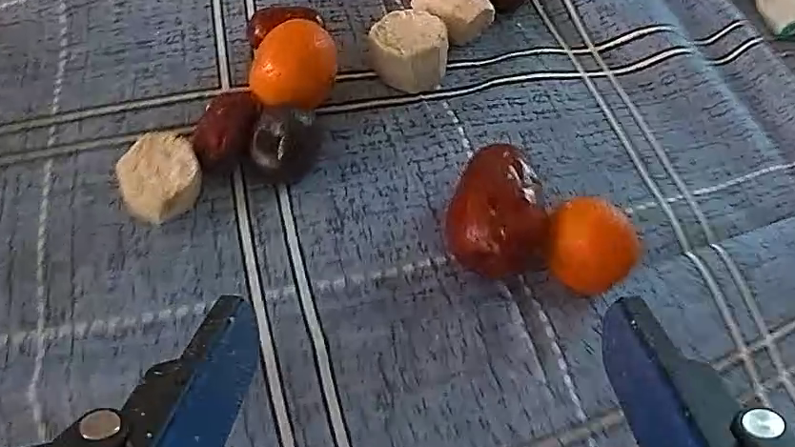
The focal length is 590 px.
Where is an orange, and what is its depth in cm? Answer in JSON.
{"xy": [590, 245], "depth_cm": 17.4}
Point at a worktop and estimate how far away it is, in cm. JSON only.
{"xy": [54, 272], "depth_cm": 15.7}
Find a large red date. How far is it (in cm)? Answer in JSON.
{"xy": [495, 212], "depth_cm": 17.7}
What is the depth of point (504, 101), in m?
0.24
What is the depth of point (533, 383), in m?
0.17
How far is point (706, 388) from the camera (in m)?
0.08
